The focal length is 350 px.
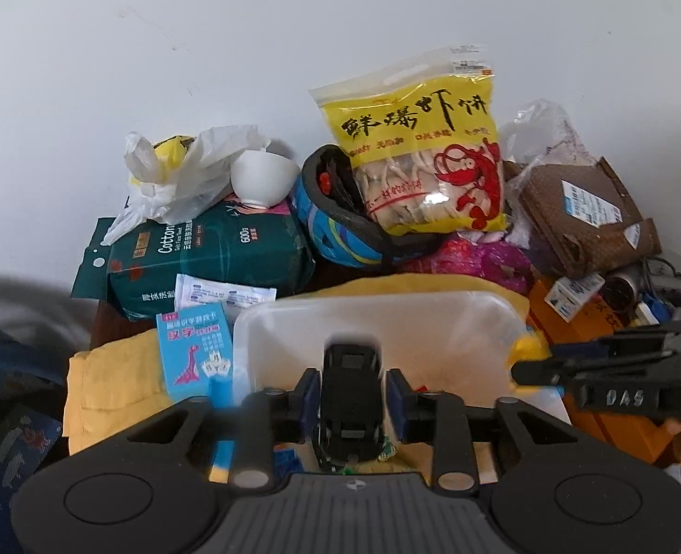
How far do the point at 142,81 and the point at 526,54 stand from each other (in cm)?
62.3

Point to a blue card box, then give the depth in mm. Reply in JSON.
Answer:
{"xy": [195, 354], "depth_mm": 325}

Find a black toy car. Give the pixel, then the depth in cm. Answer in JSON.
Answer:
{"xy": [350, 400], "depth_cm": 13.3}

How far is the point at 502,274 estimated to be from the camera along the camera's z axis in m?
0.487

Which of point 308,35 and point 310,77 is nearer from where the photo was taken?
point 308,35

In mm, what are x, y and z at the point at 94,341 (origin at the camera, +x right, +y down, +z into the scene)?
(-344, 84, 391)

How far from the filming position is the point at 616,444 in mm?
304

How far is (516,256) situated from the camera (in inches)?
19.92

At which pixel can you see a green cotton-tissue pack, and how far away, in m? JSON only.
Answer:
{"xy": [204, 256], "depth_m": 0.400}

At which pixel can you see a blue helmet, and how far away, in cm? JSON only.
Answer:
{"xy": [344, 228], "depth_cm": 43.7}

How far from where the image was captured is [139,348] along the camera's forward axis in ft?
1.168

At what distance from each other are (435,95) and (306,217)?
0.263m

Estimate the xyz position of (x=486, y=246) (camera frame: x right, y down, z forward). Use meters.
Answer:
(0.223, -0.048, 0.498)

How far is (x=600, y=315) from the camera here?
41.4 cm

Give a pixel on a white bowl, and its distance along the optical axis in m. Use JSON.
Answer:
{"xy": [262, 177], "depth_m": 0.436}

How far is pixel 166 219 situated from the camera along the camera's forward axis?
426 millimetres

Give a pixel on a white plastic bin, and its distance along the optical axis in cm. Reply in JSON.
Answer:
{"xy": [376, 312], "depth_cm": 31.5}

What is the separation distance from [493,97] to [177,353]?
620 mm

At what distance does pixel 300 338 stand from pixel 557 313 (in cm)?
35.5

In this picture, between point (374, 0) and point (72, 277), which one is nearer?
point (374, 0)

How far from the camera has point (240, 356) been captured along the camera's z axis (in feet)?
0.816

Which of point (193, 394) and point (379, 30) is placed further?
point (379, 30)

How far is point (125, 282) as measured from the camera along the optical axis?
0.378m
